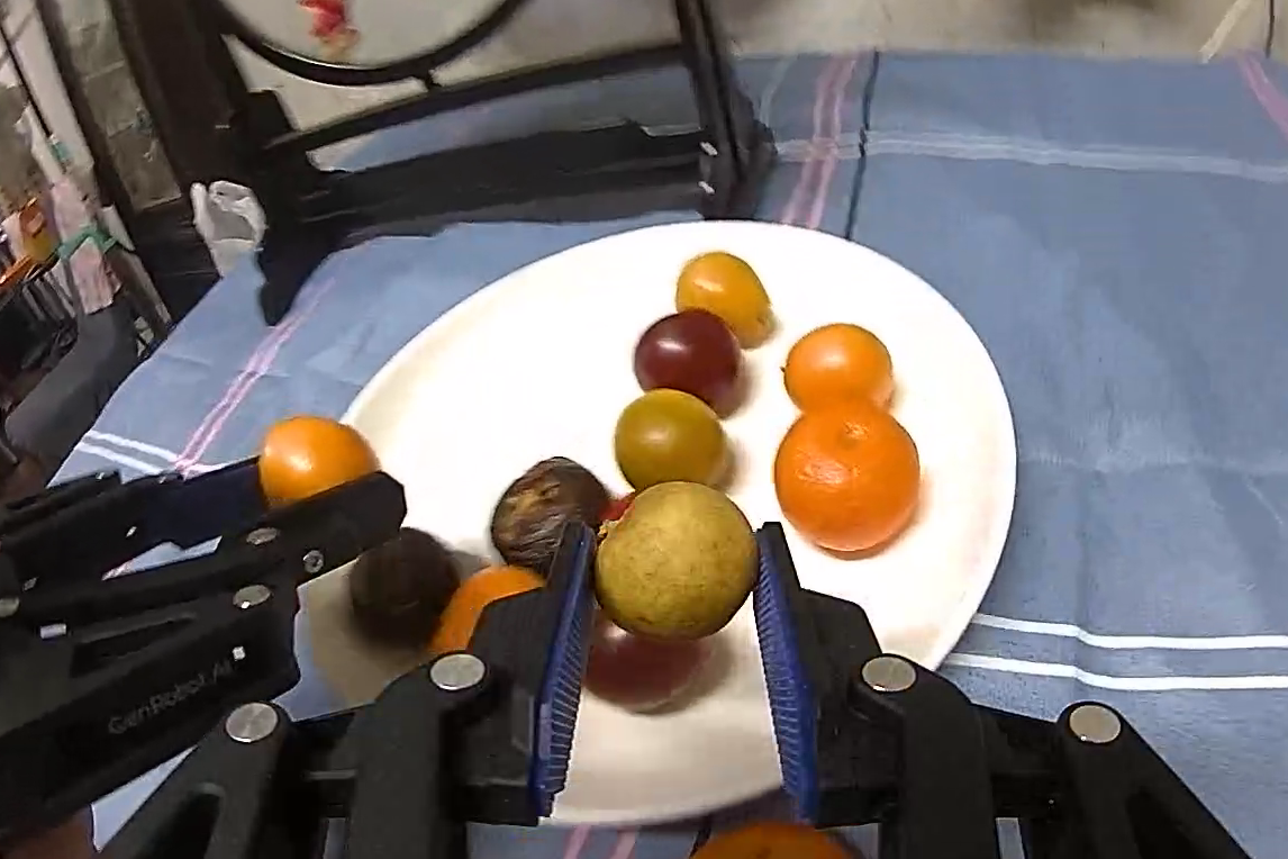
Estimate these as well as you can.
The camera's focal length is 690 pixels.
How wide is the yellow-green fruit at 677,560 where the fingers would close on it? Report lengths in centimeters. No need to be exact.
about 3 cm

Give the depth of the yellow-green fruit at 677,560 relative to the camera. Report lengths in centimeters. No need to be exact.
about 11 cm

